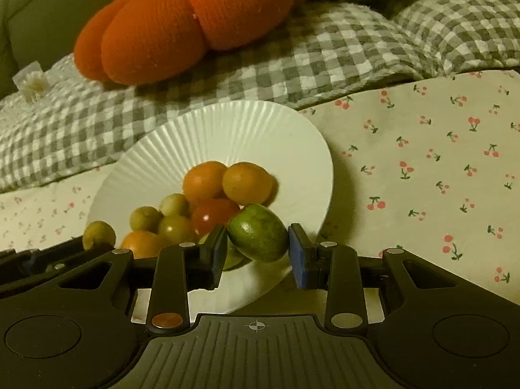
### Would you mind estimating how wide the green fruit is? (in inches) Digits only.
1.1

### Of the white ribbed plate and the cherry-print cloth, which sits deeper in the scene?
white ribbed plate

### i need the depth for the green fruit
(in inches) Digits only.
5.1

